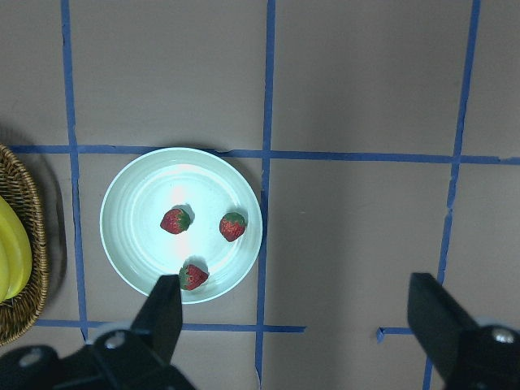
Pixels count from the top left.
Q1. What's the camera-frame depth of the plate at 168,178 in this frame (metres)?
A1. 0.467 metres

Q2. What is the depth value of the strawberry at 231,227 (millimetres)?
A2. 456 millimetres

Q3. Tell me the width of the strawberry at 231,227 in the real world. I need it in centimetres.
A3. 3.3 centimetres

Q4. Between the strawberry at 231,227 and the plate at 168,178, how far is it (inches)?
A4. 3.9 inches

